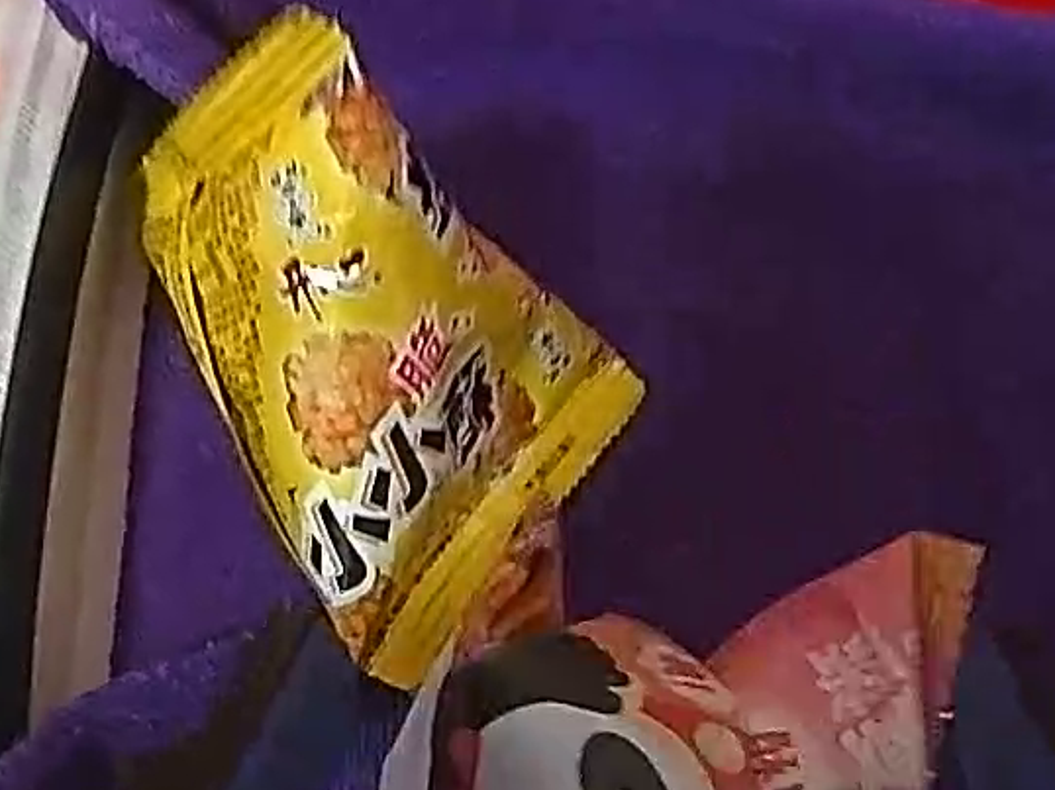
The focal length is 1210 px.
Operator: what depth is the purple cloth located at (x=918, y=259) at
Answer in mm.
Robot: 237
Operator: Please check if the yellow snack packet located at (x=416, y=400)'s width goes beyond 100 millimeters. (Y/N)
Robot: N
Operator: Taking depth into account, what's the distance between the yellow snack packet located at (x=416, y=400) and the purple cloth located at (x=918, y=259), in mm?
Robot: 118
